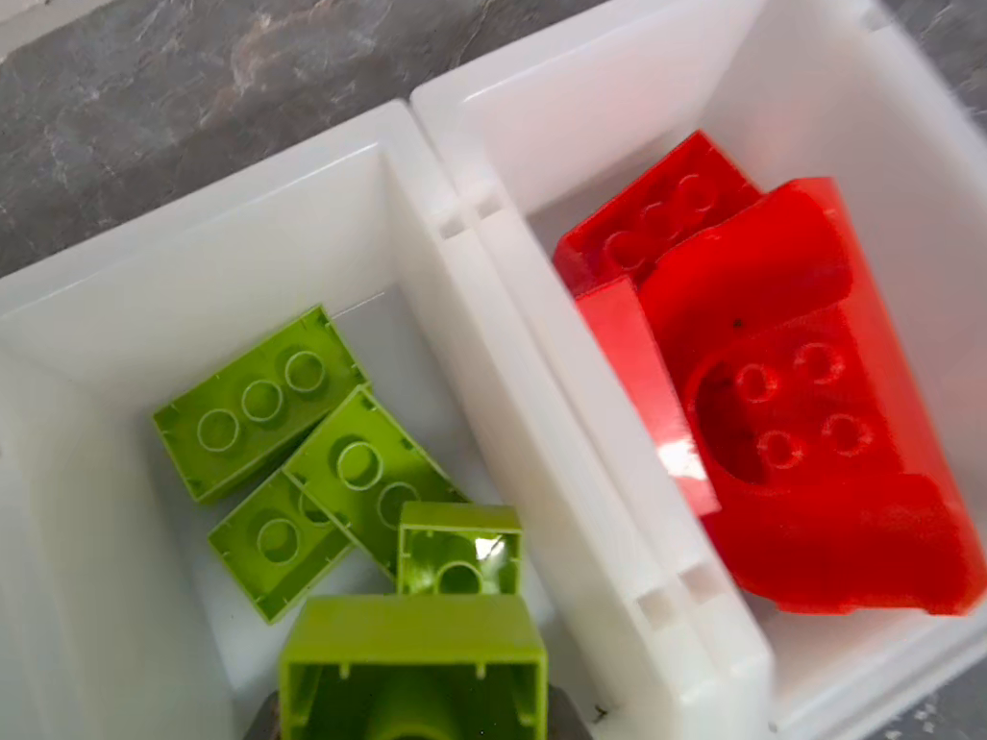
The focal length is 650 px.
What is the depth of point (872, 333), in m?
0.149
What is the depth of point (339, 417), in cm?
19.1
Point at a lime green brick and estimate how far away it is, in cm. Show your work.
Pixel: (456, 542)
Endpoints: (399, 548), (523, 548)
Span in the image = 523 - 399 = 124 px
Actual span ≈ 3.2 cm
Distance = focal length · actual span / span in the image = 650 · 3.2 / 124 = 16.8 cm
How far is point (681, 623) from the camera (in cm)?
12.6
